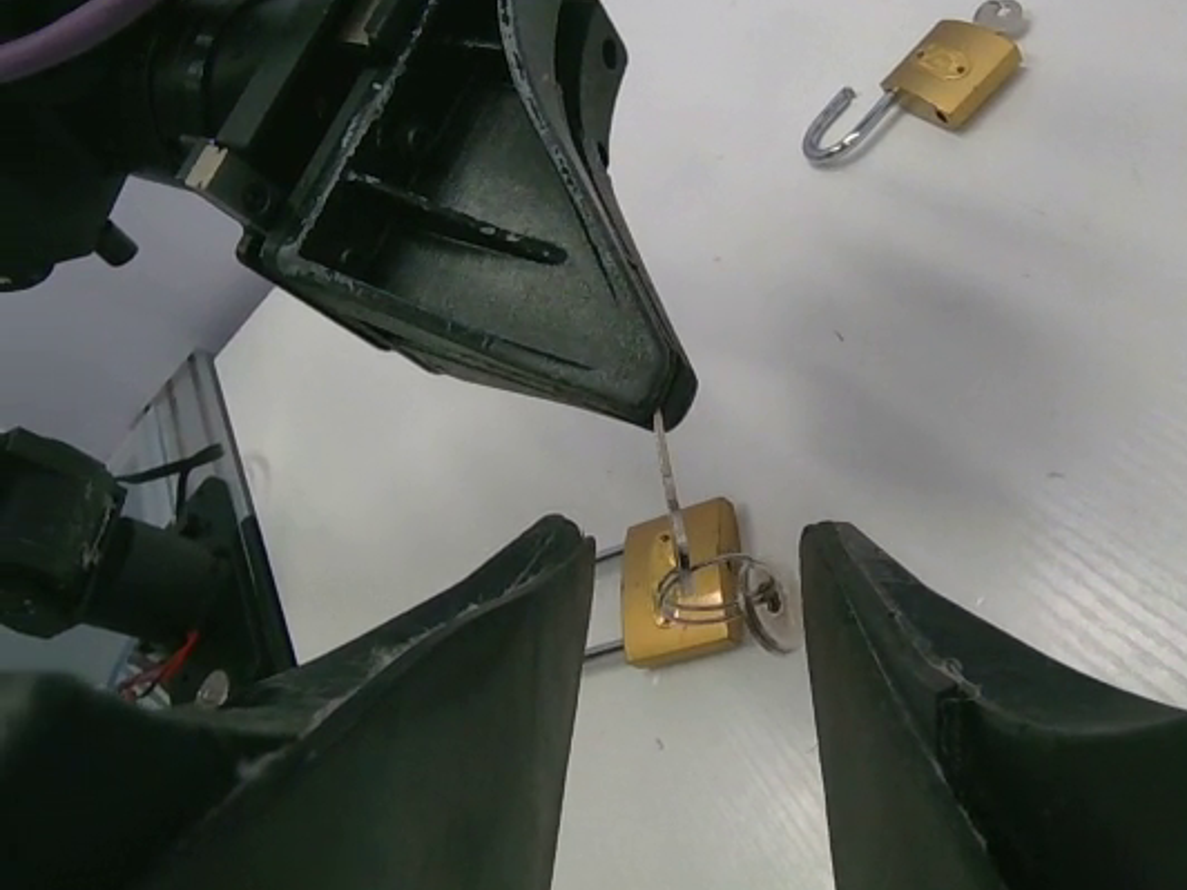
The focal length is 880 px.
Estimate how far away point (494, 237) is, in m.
0.175
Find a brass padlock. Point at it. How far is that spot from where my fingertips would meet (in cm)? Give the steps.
Where the fingertips would meet: pixel (693, 535), depth: about 14.9 cm
Brass padlock: pixel (953, 70), depth: about 36.4 cm
Forward = object depth - fingertip depth = 36.4 - 14.9 = 21.5 cm
Right of the fingertips: about 10.5 cm
Down from the fingertips: about -16.7 cm
Distance = sqrt(forward^2 + right^2 + down^2) = sqrt(21.5^2 + 10.5^2 + (-16.7)^2) = 29.2 cm
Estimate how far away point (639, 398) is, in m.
0.163
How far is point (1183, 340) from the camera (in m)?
0.275
